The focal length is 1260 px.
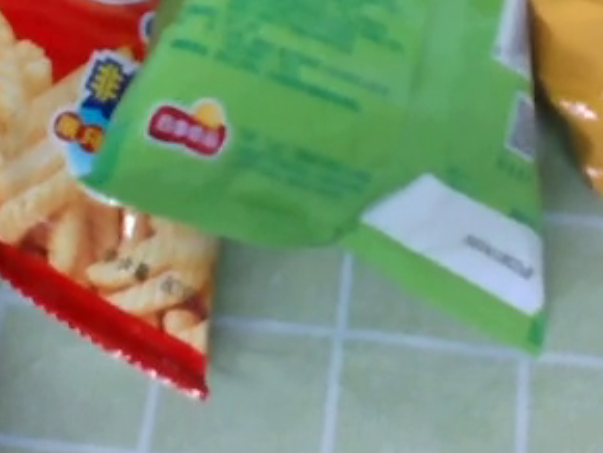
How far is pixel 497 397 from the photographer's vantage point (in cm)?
34.8

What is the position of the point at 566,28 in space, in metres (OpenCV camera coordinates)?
(0.068, -0.051, 0.331)

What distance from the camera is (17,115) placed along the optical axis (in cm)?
32.8

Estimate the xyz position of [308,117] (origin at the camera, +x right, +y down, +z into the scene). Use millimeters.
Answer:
(2, -25, 286)

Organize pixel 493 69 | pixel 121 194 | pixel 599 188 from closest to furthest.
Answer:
pixel 121 194 < pixel 493 69 < pixel 599 188

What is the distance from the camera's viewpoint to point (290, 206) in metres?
0.293

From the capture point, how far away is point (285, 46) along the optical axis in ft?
0.927

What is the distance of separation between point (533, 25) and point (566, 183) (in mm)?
60

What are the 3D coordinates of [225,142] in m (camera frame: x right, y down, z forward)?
(-0.017, -0.019, 0.276)

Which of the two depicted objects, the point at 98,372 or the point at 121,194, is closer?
the point at 121,194

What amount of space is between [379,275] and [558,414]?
2.41 inches

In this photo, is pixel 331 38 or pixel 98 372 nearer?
pixel 331 38

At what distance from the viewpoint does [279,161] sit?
0.285 m

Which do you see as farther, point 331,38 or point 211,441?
point 211,441

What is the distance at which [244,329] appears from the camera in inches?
14.12

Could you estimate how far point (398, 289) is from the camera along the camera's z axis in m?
0.363

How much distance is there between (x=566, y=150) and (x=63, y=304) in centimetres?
15.5

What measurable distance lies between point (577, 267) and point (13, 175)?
0.520 ft

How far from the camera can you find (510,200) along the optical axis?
0.325 metres

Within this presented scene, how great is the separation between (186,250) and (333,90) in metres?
0.070

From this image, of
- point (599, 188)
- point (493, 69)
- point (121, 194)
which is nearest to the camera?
point (121, 194)

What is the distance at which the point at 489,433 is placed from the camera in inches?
13.54

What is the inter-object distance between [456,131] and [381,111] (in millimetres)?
24
